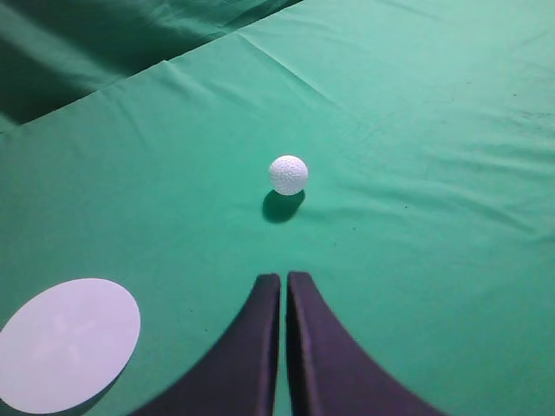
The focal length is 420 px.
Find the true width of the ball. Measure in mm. 34mm or so.
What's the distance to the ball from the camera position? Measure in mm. The ball sits about 378mm away.
